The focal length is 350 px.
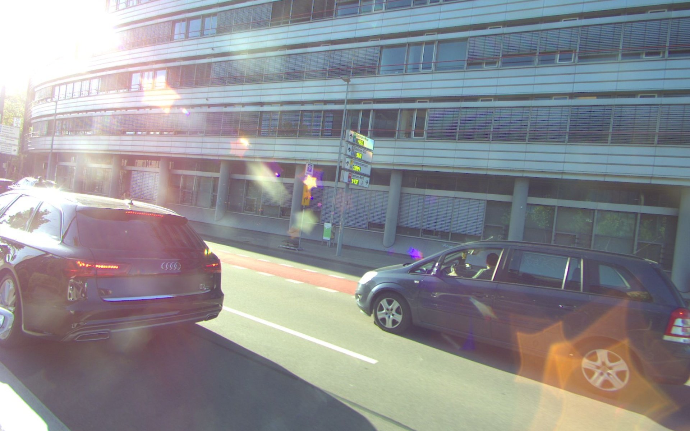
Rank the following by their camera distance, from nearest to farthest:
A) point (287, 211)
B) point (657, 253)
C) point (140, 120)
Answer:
point (657, 253) < point (287, 211) < point (140, 120)

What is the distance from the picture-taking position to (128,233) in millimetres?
3241

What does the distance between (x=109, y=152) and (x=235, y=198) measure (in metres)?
12.9

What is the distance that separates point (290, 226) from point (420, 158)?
852cm

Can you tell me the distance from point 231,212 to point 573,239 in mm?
19659

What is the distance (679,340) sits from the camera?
12.3ft

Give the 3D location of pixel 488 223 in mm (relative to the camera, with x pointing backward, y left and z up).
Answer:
(-17318, -6935, 56)

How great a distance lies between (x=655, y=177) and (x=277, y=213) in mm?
18683

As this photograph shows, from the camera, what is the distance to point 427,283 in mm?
5207

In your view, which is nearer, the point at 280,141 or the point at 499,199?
the point at 499,199

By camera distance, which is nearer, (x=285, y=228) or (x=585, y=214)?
(x=585, y=214)

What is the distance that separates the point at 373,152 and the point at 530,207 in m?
7.97

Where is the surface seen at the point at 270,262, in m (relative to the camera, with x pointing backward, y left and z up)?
(-11.90, 2.55, -1.21)

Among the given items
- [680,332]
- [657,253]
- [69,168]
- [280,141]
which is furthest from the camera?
[69,168]

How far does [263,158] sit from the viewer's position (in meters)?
21.6

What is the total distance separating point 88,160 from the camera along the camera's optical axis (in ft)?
107

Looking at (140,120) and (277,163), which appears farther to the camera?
(140,120)

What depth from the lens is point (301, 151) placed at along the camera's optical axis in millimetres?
20407

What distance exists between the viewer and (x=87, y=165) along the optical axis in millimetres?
31984

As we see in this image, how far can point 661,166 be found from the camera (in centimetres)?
1364

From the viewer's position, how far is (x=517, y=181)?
637 inches

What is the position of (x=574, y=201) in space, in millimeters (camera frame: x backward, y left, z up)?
(-15687, -10094, 1009)

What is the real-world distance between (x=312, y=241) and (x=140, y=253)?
56.5ft
